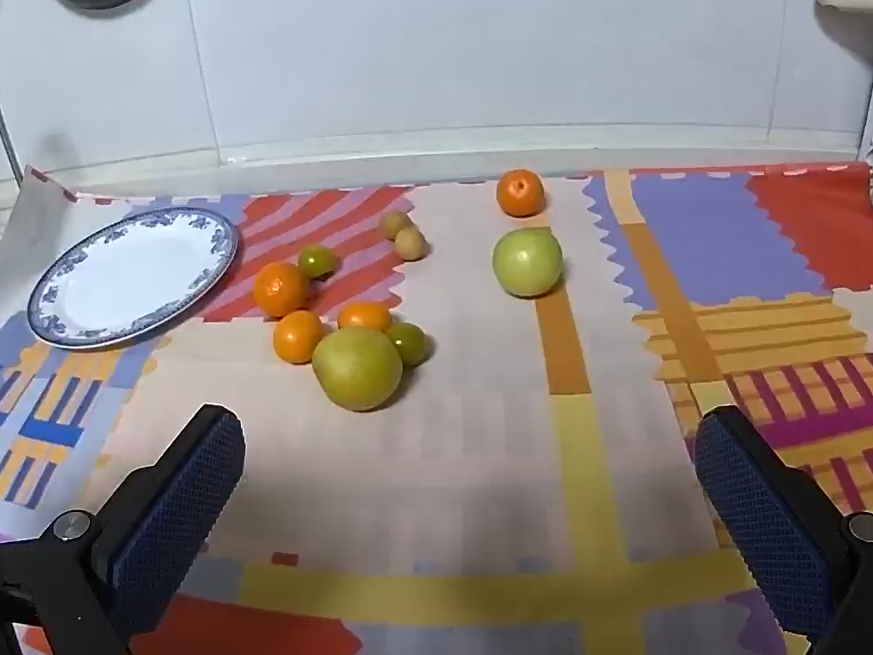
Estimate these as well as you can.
| the big green fruit @ (528, 262) width | 5 centimetres |
| the big green fruit @ (528, 262) distance from viewpoint | 38 centimetres |
| est. distance the round blue-and-white patterned china plate @ (123, 282) to the big green fruit @ (528, 262) | 36 centimetres |
